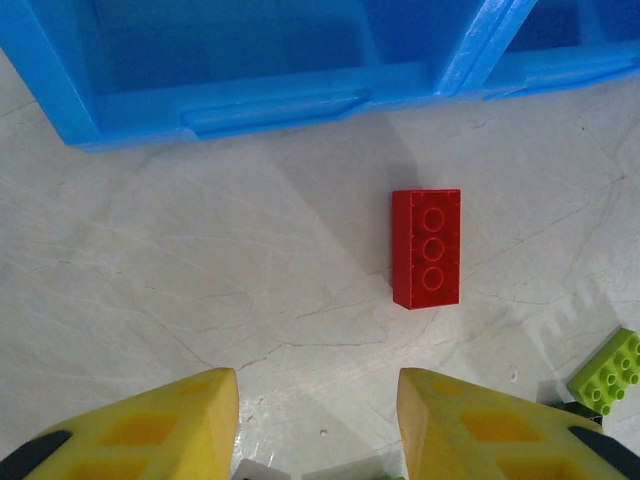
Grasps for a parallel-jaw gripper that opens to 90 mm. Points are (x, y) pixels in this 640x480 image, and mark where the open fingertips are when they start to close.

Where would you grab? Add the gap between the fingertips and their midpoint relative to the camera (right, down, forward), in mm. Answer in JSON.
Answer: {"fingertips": [[364, 243], [466, 249]], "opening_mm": 67, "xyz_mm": [60, 3, 227]}

